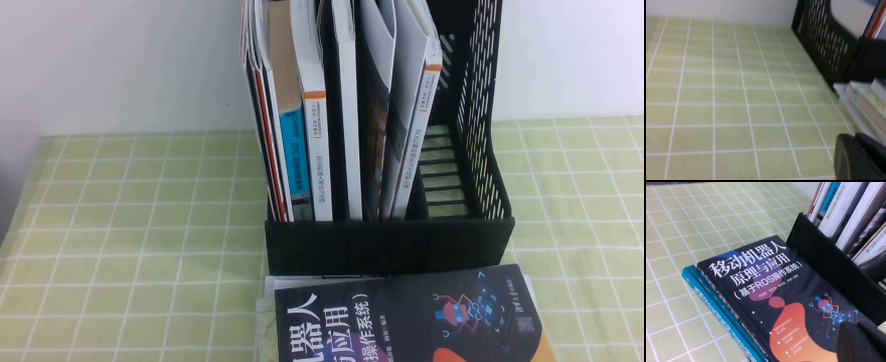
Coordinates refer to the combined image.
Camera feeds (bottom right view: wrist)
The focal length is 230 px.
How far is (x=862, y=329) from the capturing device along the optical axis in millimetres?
102

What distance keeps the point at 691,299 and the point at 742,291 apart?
0.10m

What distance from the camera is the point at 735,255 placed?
1.252 ft

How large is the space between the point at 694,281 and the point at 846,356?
0.28 meters

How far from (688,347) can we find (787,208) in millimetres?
488

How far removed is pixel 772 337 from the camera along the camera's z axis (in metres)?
0.30

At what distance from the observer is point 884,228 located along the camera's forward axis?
35.5 centimetres

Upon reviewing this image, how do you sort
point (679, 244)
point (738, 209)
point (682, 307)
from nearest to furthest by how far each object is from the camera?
point (682, 307) → point (679, 244) → point (738, 209)

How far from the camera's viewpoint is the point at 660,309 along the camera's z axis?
35.5cm

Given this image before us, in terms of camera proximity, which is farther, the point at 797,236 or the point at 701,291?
the point at 797,236

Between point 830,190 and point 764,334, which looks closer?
point 764,334

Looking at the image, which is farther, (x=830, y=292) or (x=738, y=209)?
(x=738, y=209)

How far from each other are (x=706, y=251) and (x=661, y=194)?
8.83 inches

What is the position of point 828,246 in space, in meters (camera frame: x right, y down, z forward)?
(0.119, -0.051, 0.412)

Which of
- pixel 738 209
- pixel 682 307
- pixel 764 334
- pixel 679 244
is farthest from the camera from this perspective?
pixel 738 209

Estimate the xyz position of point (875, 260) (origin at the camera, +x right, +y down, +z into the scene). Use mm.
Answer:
(209, -27, 424)

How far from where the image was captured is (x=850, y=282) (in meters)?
0.40

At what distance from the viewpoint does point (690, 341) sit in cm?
33.5

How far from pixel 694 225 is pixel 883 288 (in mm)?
451

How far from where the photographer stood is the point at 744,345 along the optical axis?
0.30 metres

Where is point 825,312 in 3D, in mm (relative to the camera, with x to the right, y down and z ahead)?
(94, 58, 345)

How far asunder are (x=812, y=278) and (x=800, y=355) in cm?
14.3

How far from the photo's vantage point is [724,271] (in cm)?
35.4
